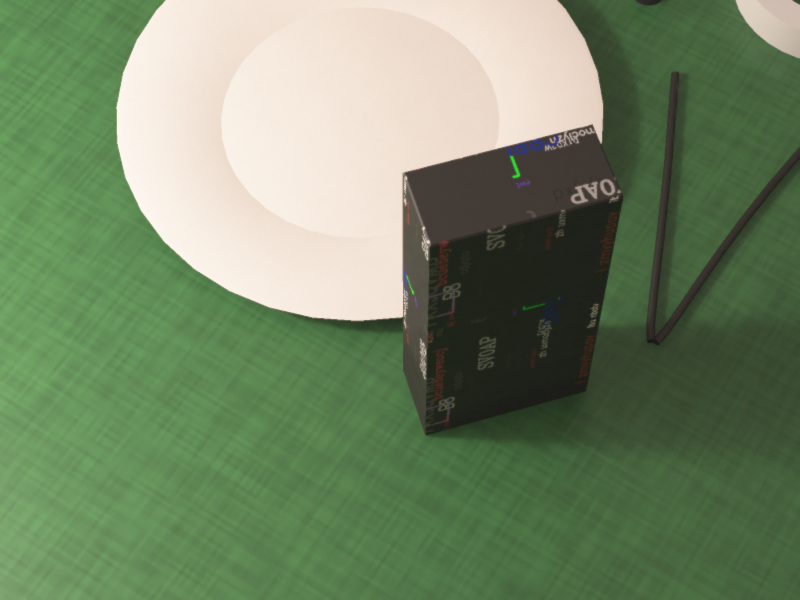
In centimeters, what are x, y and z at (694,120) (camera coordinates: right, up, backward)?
(16.4, 10.0, -104.3)

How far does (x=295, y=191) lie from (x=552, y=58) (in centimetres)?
16.5

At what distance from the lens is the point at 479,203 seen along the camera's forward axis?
794 millimetres

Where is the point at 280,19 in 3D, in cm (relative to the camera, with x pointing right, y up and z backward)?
(-6.9, 16.1, -107.1)

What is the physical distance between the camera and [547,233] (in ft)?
2.638

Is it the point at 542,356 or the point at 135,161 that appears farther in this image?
the point at 135,161

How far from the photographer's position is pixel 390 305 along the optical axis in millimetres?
969

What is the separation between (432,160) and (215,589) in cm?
26.9

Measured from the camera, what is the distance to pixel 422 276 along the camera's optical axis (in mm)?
823

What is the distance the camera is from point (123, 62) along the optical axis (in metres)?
1.063

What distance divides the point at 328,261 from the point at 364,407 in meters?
0.084

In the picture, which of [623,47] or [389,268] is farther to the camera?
[623,47]

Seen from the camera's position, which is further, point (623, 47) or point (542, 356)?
point (623, 47)

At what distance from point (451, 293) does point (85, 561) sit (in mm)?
239

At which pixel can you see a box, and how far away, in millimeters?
(505, 276), 826 millimeters

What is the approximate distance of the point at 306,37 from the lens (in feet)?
3.498

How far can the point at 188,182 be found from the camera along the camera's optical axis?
1010mm

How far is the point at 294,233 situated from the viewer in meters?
1.001
